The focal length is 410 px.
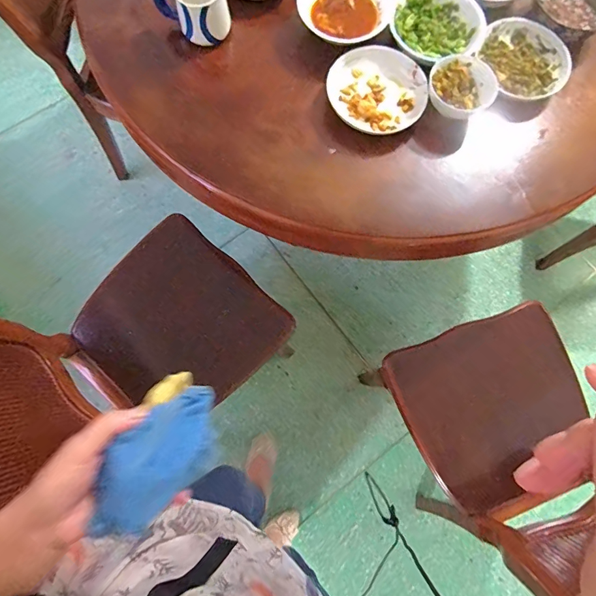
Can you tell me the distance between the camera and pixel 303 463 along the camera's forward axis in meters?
1.340

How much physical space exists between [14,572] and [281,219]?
23.76 inches

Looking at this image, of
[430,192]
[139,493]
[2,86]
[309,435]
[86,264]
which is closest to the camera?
[139,493]

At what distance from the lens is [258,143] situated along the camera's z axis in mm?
765

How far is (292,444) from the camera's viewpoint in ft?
4.368

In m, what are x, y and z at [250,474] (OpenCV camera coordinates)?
(-0.149, 0.564, 1.296)

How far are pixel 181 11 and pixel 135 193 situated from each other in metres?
0.894

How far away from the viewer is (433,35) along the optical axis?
2.581 ft

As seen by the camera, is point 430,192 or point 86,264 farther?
point 86,264

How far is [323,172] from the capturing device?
751 mm

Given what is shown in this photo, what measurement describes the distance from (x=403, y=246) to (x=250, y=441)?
881 millimetres

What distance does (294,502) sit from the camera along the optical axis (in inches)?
51.52

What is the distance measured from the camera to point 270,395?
1.373 meters

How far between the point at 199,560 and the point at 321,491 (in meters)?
0.863

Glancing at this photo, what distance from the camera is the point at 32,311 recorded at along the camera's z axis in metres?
1.436

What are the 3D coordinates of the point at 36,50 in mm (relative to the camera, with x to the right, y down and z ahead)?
(-693, -656, 1121)

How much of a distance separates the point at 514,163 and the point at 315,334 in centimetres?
84.1

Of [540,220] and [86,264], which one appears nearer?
[540,220]

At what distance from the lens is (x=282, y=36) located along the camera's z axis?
79.3 centimetres

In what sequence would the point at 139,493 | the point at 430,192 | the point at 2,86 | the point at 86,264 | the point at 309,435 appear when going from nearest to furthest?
the point at 139,493
the point at 430,192
the point at 309,435
the point at 86,264
the point at 2,86

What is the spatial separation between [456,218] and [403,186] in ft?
0.354

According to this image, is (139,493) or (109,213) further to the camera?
(109,213)

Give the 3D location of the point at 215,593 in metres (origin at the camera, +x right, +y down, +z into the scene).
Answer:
(-0.095, 0.338, 0.464)
